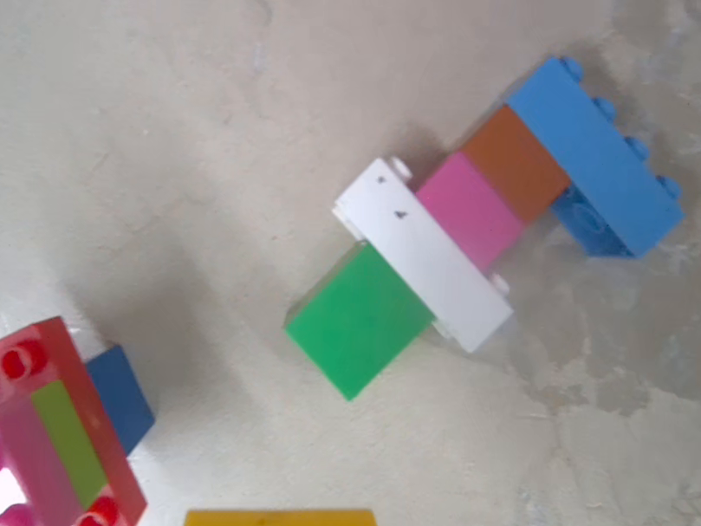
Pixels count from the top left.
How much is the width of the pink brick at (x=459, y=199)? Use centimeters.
Maybe 1.9 centimeters.
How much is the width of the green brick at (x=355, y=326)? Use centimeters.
Maybe 3.7 centimeters.
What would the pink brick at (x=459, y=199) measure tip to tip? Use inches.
1.3 inches or so.
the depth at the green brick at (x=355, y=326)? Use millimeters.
189 millimeters, roughly.
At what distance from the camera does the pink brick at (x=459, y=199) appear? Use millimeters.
Estimated at 185 millimeters.
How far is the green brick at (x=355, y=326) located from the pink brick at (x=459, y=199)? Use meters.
About 0.049 meters, straight-line.
